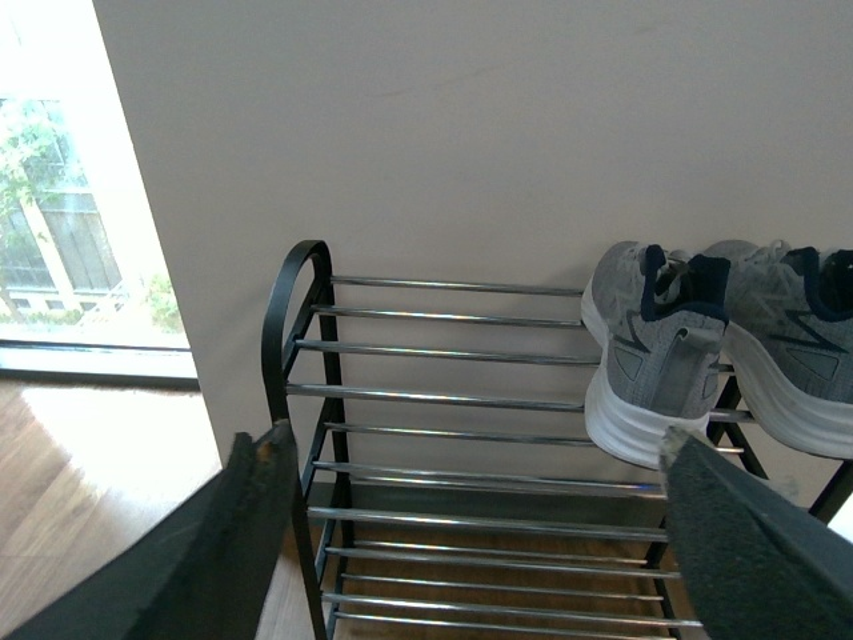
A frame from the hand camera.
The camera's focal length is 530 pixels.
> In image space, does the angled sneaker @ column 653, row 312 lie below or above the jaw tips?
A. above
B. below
A
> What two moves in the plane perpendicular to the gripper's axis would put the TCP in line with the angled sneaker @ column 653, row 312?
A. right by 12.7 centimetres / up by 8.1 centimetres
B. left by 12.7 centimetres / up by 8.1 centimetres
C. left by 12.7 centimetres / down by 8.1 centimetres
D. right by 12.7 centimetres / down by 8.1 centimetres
D
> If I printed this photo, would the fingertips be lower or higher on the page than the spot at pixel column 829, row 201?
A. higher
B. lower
B
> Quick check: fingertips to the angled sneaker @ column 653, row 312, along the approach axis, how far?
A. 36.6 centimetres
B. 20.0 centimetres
B
